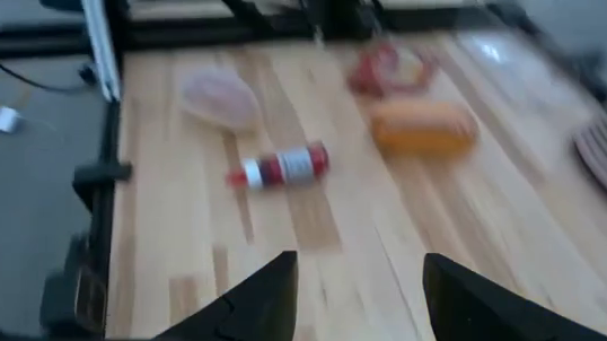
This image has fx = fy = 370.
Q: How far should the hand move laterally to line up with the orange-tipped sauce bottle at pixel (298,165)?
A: Left 4.5 centimeters.
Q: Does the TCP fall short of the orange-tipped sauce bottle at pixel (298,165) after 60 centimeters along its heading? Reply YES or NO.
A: NO.
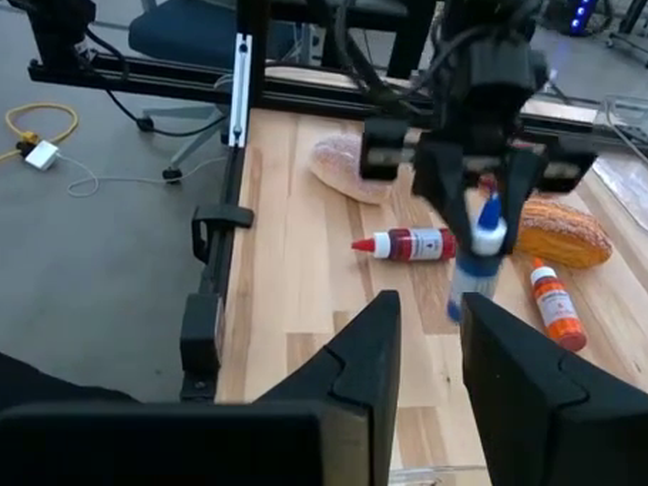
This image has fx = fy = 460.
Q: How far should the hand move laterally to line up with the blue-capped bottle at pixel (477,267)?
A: Right 5.1 centimeters.
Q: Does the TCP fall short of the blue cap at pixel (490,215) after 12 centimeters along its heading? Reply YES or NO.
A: YES.
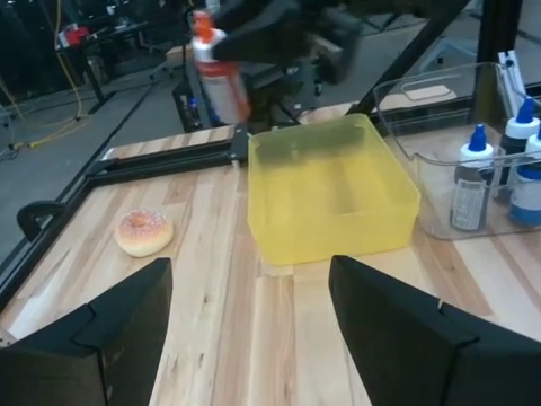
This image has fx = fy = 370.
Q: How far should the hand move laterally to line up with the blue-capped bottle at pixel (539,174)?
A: Right 30.0 centimeters.
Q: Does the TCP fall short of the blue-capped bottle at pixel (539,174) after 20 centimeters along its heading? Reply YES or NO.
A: YES.
